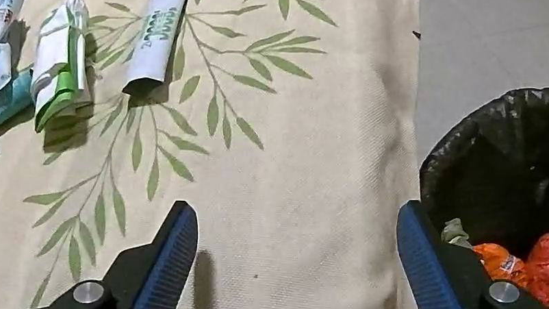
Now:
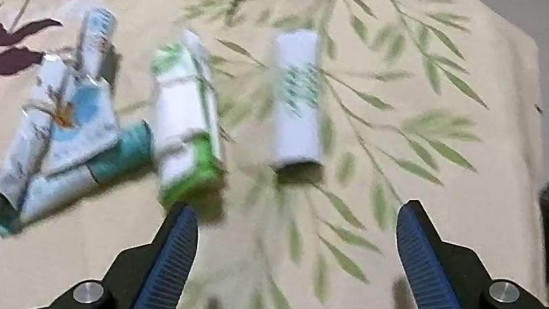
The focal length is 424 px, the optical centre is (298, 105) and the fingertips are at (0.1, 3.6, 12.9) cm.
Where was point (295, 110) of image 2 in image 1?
[148, 43]
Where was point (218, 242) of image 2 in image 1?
[79, 161]
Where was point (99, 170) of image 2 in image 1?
out of view
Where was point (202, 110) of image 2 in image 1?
[68, 50]
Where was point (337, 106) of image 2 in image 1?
[192, 40]
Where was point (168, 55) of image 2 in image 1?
[53, 14]
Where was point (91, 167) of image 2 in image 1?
out of view
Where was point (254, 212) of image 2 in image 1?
[109, 133]
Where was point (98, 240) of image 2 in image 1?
out of view
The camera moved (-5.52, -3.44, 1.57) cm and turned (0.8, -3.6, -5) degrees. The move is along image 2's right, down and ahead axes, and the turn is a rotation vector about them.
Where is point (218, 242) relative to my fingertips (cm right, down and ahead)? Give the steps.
In image 1: (79, 161)
Lens distortion: too large to triangulate
Depth by eye: about 15.3 cm
Right of the camera: about -3.0 cm
Down from the camera: about 5.2 cm
From the fingertips = (right, down, depth) - fingertips = (-3.0, 5.2, 15.3) - (0.1, 3.6, 12.9) = (-3.1, 1.6, 2.4) cm
Is that point where the fingertips would close? no
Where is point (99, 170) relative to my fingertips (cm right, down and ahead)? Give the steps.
In image 1: out of view, so can't triangulate
Depth by eye: about 16.7 cm
Right of the camera: about -8.6 cm
Down from the camera: about 2.8 cm
From the fingertips = (right, down, depth) - fingertips = (-8.6, 2.8, 16.7) - (0.1, 3.6, 12.9) = (-8.7, -0.8, 3.8) cm
Is that point where the fingertips would close? no
